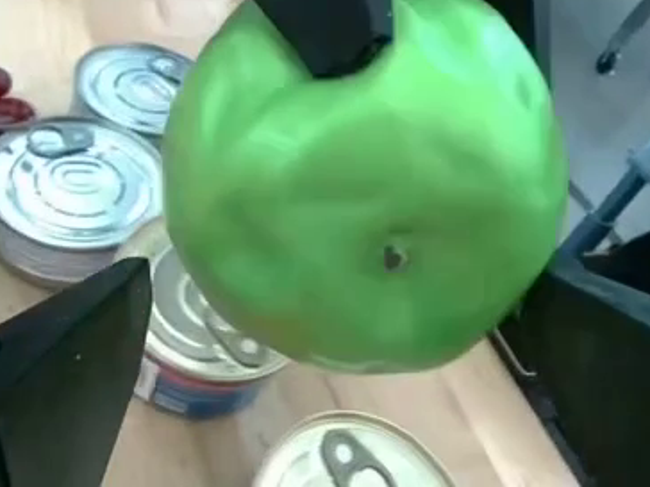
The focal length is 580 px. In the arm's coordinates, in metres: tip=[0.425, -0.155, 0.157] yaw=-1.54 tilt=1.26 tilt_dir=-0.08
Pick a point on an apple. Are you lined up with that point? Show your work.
Apple: pixel (368, 202)
Where the gripper would land if it went straight down: (327, 272)
Offset right in the picture ≈ -0.005 m, ignoring height (the point only appears right of the landing spot because of the viewpoint)
Offset up in the picture ≈ -0.010 m, ignoring height (the point only appears above the landing spot because of the viewpoint)
Picture right, in the arm's axes = (cos(yaw), sin(yaw)) = (cos(-1.54), sin(-1.54)) = (0.031, -1.000)
Picture up, in the arm's axes = (-sin(yaw), cos(yaw)) = (1.000, 0.031)
Move = offset right · picture right + offset up · picture up = -0.005 · (0.031, -1.000) + (-0.010) · (1.000, 0.031) = (-0.010, 0.005) m
Target = tip + move = (0.425, -0.155) + (-0.010, 0.005) = (0.415, -0.150) m
Distance to move = √((-0.010)² + 0.005²) = 0.011 m
Lined up (within 0.02 m)? 0.011 < 0.02, so yes
